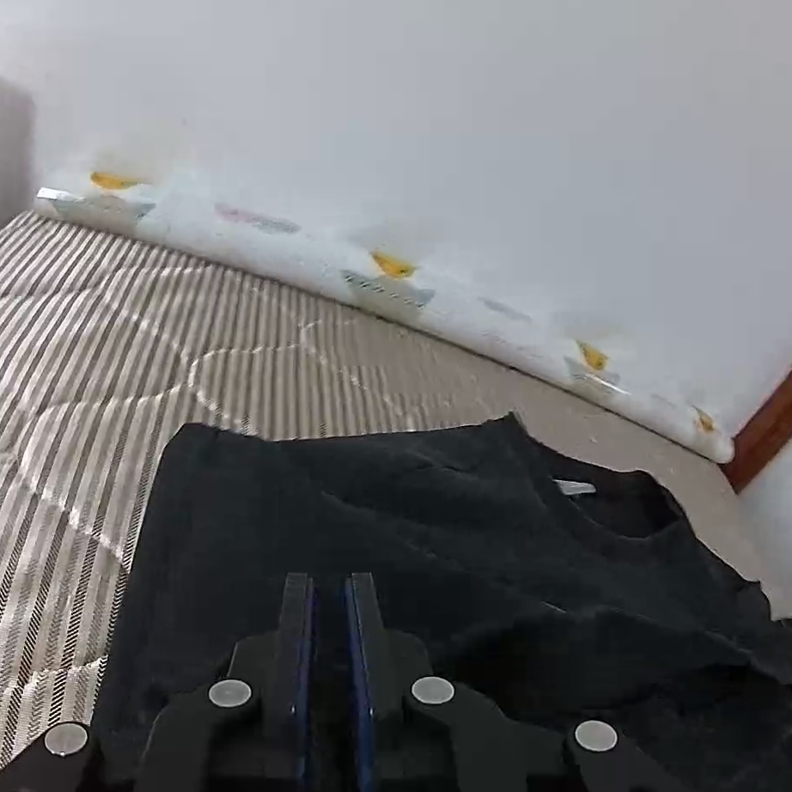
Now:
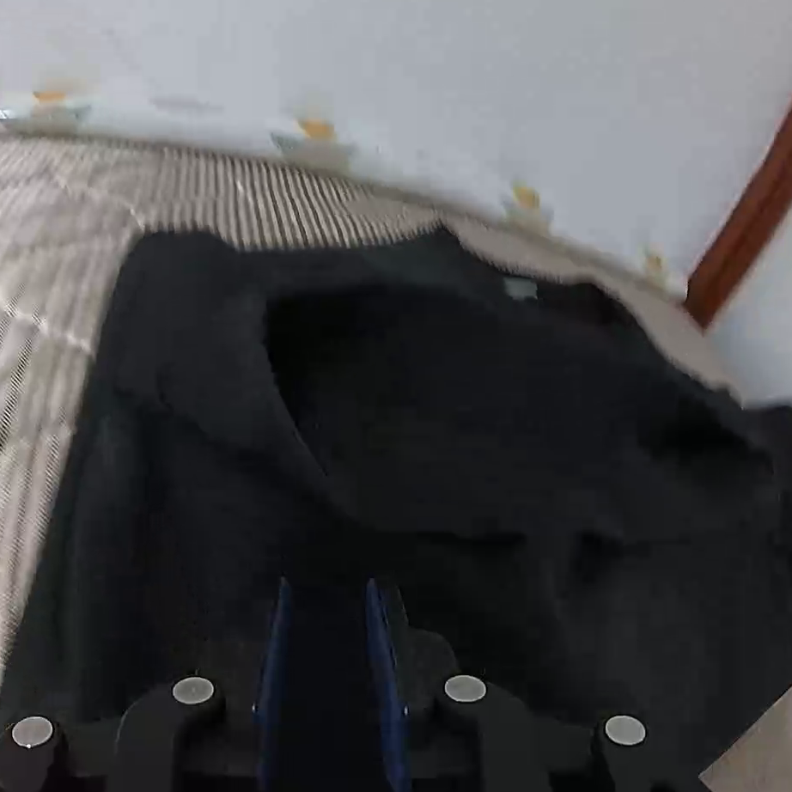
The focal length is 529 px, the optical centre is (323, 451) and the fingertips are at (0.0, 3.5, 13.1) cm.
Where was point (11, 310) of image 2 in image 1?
[38, 487]
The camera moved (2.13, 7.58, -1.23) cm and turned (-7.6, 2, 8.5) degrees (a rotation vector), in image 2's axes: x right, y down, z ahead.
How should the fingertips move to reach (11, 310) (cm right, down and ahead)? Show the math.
Match in image 1: (38, 487)
Lens distortion: too large to triangulate
Depth by eye ~ 21.7 cm
Right of the camera ~ -15.1 cm
Down from the camera ~ -6.8 cm
Offset = (right, down, depth) - fingertips = (-15.1, -6.8, 21.7) - (0.0, 3.5, 13.1) = (-15.1, -10.3, 8.6) cm
Between the fingers? no
